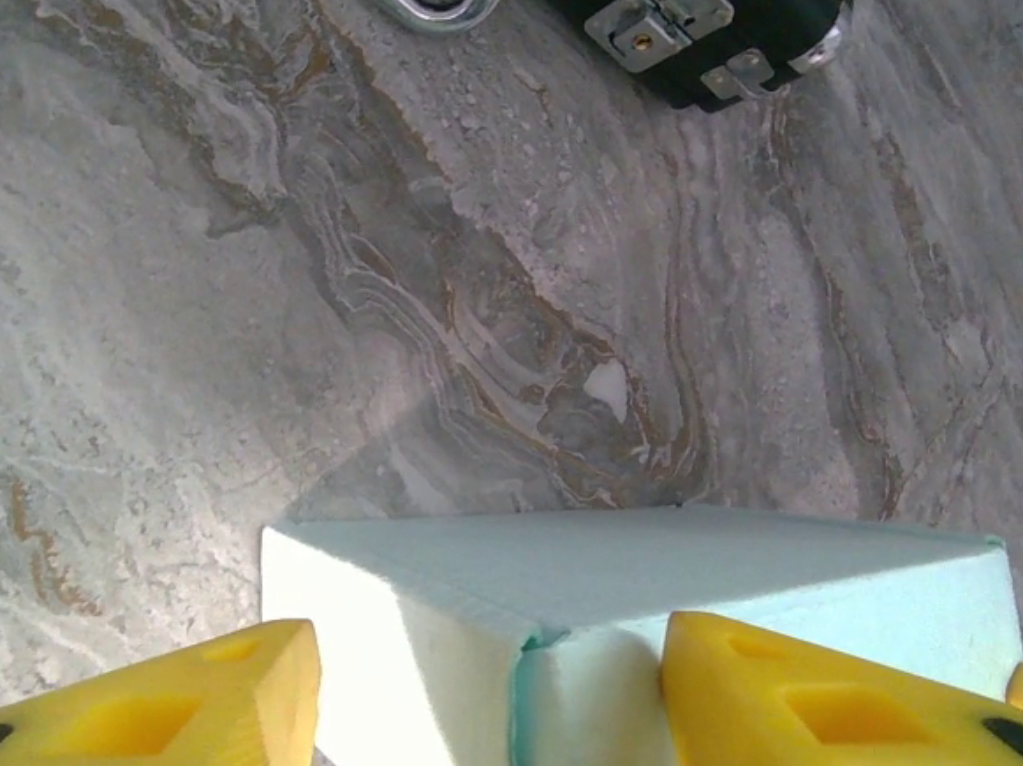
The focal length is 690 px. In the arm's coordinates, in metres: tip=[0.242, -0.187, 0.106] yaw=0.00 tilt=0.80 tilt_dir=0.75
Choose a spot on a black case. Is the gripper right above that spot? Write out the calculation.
Black case: at (738, 34)
Where the gripper would land: (488, 655)
Offset right in the picture ≈ 0.126 m
Offset up in the picture ≈ 0.151 m
Picture right, in the arm's axes = (cos(yaw), sin(yaw)) = (cos(0.00), sin(0.00)) = (1.000, 0.000)
Picture up, in the arm's axes = (-sin(yaw), cos(yaw)) = (0.000, 1.000)
Move = offset right · picture right + offset up · picture up = 0.126 · (1.000, 0.000) + 0.151 · (0.000, 1.000) = (0.126, 0.151) m
Target = tip + move = (0.242, -0.187) + (0.126, 0.151) = (0.368, -0.036) m
Distance to move = √(0.126² + 0.151²) = 0.197 m
Lined up (within 0.02 m)? 0.197 ≥ 0.02, so no
